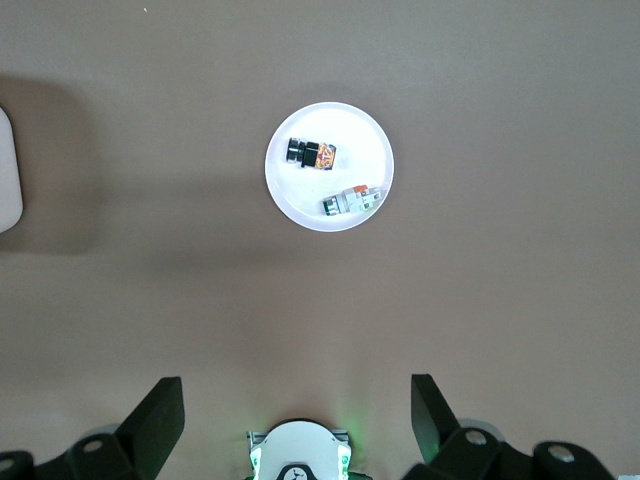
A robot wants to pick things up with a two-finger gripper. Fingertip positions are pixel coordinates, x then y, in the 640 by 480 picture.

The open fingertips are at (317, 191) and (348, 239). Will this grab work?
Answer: Yes

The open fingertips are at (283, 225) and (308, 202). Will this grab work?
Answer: Yes

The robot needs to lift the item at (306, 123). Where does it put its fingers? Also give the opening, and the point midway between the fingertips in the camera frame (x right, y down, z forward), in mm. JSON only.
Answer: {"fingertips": [[335, 185], [377, 214]], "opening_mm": 77, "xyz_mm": [50, -61, 578]}

